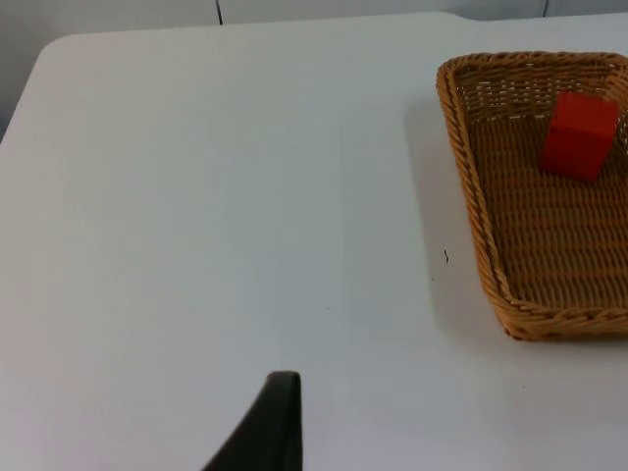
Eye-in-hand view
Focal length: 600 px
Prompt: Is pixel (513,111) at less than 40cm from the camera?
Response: no

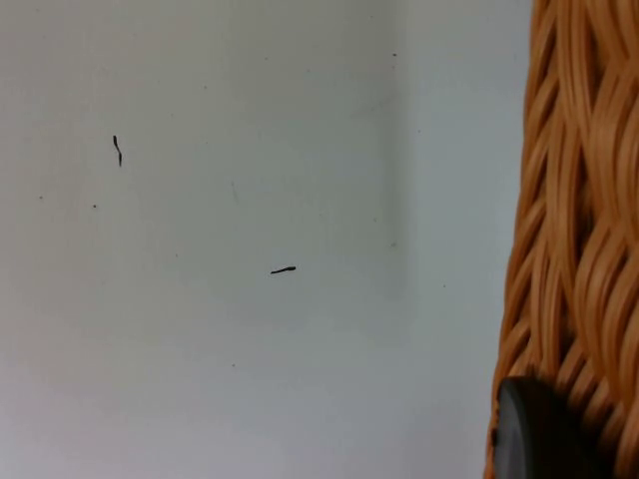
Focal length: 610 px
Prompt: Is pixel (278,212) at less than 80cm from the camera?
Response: yes

